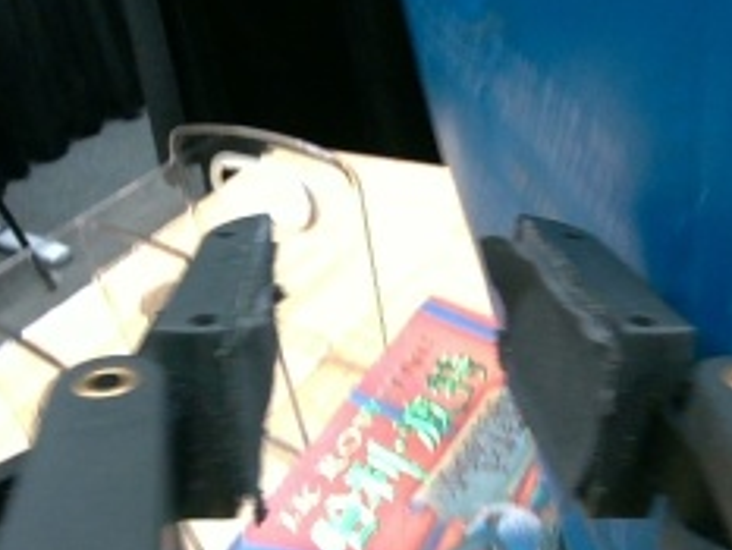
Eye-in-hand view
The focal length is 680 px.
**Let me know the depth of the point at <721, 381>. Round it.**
Roughly 7cm from the viewpoint.

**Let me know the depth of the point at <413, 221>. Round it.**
Roughly 56cm from the viewpoint.

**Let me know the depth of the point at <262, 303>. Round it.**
Roughly 9cm from the viewpoint.

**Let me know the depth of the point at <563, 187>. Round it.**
Roughly 13cm from the viewpoint.

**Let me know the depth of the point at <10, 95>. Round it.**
Roughly 221cm from the viewpoint.

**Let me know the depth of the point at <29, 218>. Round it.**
Roughly 208cm from the viewpoint.

